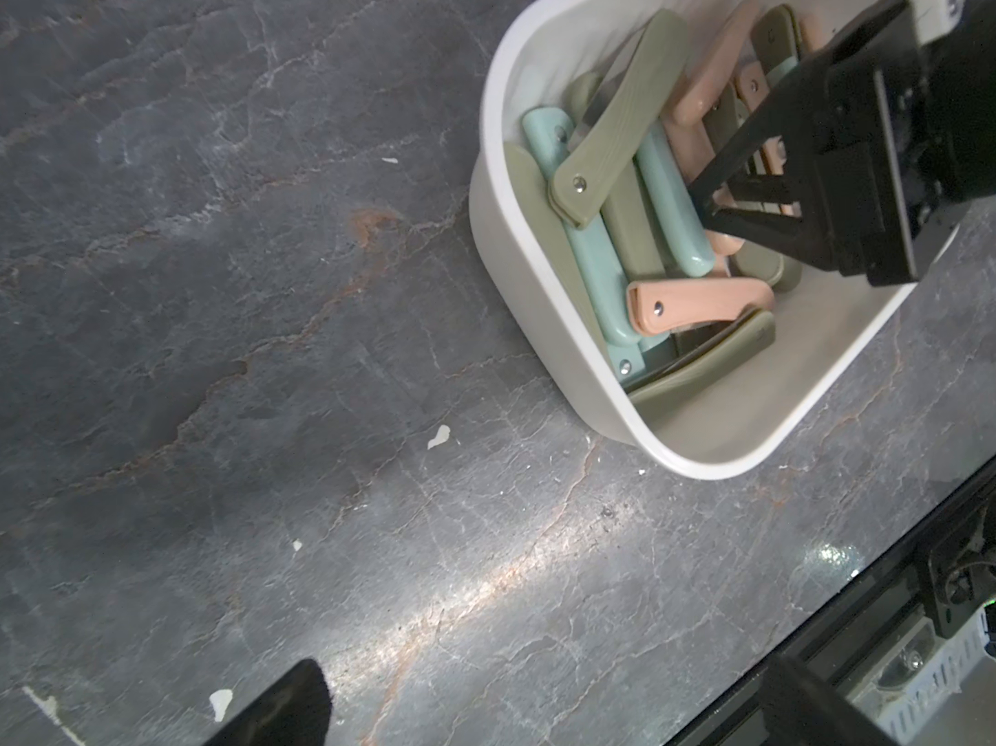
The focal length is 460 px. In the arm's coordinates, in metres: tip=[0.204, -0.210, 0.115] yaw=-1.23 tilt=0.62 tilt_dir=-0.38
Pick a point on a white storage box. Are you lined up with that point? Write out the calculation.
White storage box: at (724, 431)
Spot straight below the gripper: (431, 543)
Offset right in the image ~ 0.110 m
Offset up in the image ~ 0.043 m
Image right, in the arm's axes = (cos(yaw), sin(yaw)) = (cos(-1.23), sin(-1.23)) = (0.334, -0.942)
Image up, in the arm's axes = (-sin(yaw), cos(yaw)) = (0.942, 0.334)
Move = offset right * image right + offset up * image up = 0.110 * (0.334, -0.942) + 0.043 * (0.942, 0.334) = (0.077, -0.089) m
Goal = tip + move = (0.204, -0.210) + (0.077, -0.089) = (0.281, -0.299) m
Distance to move = sqrt(0.077**2 + (-0.089)**2) = 0.118 m
Lined up (within 0.02 m)? 0.118 >= 0.02, so no
